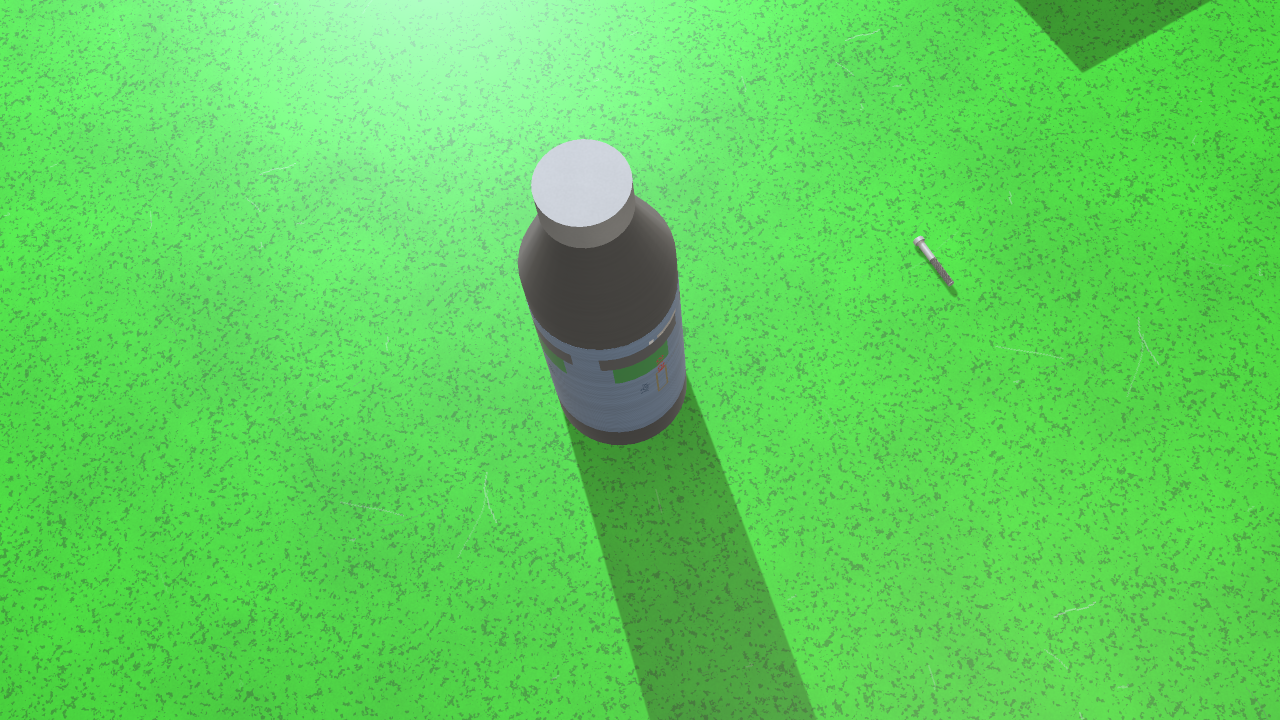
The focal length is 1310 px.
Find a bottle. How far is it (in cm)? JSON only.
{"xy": [604, 295], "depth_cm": 40.8}
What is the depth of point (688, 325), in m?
0.536
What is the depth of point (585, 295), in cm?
40.8
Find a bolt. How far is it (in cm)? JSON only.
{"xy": [933, 259], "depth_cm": 53.7}
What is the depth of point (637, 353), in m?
0.442
